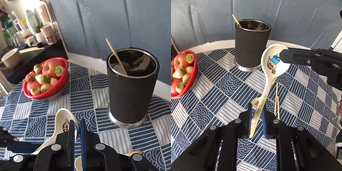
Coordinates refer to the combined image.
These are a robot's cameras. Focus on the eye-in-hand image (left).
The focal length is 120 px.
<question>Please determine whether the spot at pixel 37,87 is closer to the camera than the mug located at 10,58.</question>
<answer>Yes</answer>
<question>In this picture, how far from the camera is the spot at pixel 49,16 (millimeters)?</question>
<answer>About 502 millimeters</answer>
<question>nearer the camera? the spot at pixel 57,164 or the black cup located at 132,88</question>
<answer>The spot at pixel 57,164</answer>
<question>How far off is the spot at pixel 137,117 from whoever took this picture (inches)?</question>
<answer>About 10.4 inches</answer>
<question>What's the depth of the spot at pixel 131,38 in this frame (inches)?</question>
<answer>About 13.3 inches</answer>
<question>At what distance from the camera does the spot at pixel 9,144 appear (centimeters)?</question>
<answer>About 13.2 centimeters</answer>
